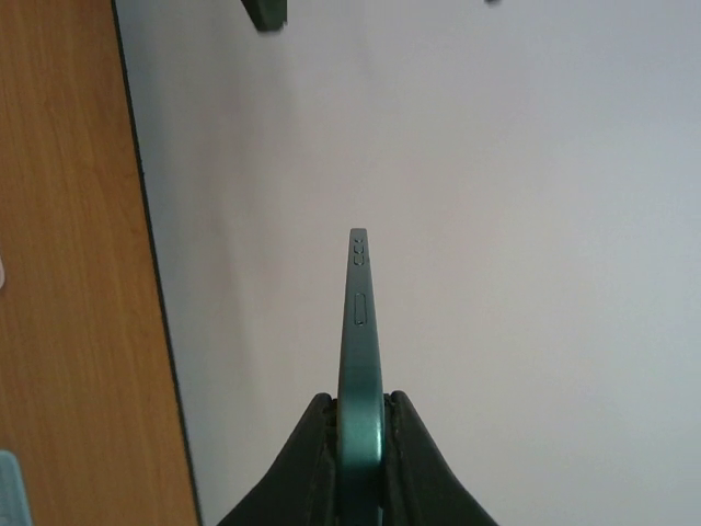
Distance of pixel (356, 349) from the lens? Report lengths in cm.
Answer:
~9 cm
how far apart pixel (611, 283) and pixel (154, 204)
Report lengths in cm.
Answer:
~47 cm
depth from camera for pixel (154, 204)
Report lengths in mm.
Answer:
~484 mm
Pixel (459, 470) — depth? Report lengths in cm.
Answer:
~39 cm
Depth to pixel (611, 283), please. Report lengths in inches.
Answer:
~15 in
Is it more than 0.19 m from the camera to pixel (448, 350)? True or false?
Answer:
true
